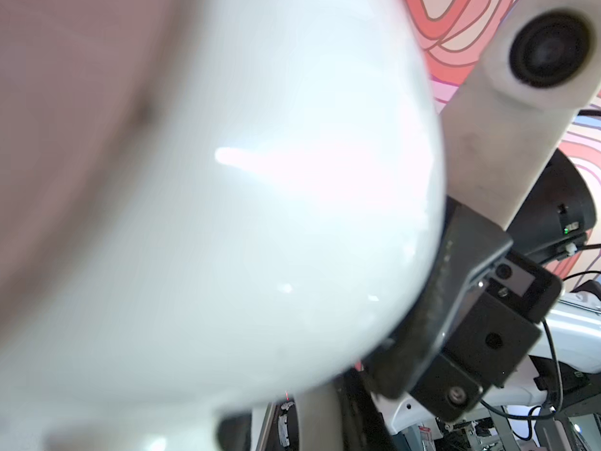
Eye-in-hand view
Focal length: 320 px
Range to the point at x=567, y=310? Use centimeters.

31.8 centimetres

How far does the camera sit from the point at x=558, y=413? Use centimeters.

37.4 centimetres

From the camera's point of view, is the point at x=548, y=218 more than 40 centimetres away?

Nope

What depth does the camera see the point at x=576, y=141 at? Use centimeters.

59.3 centimetres

how far away is the point at x=485, y=373 from the camera in this shot
Use centimeters.

12.7 centimetres

